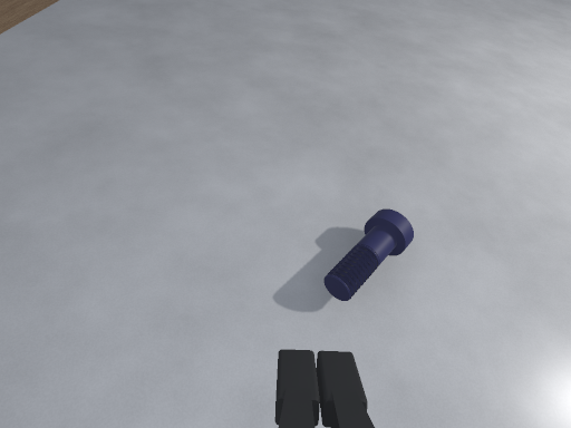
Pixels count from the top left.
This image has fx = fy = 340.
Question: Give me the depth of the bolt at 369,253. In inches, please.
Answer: 6.6 inches.

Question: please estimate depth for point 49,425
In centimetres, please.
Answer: 12.5 centimetres.

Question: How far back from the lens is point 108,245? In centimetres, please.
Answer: 17.7 centimetres.

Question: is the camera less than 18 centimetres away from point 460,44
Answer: No.

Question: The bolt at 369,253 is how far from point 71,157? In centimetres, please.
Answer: 19.3 centimetres.

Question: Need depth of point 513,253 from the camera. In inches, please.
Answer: 8.0 inches.

